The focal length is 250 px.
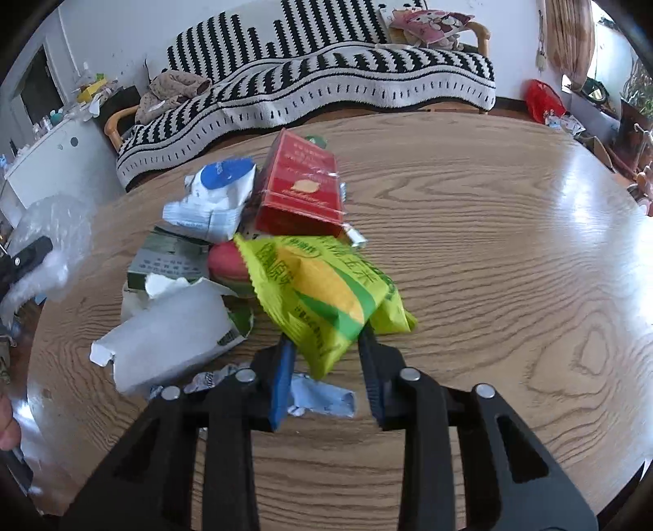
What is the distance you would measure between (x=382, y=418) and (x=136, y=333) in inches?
5.55

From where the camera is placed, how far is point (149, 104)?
0.84 metres

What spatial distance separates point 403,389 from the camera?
0.07 metres

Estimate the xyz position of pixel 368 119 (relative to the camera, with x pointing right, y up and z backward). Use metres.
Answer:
(0.061, 0.223, -0.327)

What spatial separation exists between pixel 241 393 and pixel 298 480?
8.9cm

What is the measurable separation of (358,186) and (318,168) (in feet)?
0.23

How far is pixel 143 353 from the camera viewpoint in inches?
4.51

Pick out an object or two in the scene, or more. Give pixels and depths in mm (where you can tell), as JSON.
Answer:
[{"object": "white cabinet", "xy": [53, 163]}, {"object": "red bag", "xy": [545, 100]}, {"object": "red box", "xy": [302, 192], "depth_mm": 157}, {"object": "black-and-white striped blanket", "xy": [327, 74], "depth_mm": 639}, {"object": "torn white carton", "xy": [172, 331], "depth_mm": 121}, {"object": "small light-blue scrap", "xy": [323, 398], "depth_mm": 119}]

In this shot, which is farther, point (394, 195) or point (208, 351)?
point (394, 195)

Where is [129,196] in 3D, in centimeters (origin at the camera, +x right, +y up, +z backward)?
(-41.7, 14.9, -38.9)

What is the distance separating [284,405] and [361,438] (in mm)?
69

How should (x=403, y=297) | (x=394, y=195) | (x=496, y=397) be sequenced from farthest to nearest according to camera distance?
(x=394, y=195)
(x=403, y=297)
(x=496, y=397)

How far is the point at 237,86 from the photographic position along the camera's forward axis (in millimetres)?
688

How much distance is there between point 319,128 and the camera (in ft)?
1.11

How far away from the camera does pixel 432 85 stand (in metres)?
0.65

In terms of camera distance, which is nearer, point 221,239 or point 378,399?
point 378,399

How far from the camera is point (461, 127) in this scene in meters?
0.28

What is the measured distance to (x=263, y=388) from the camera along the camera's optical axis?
73 millimetres
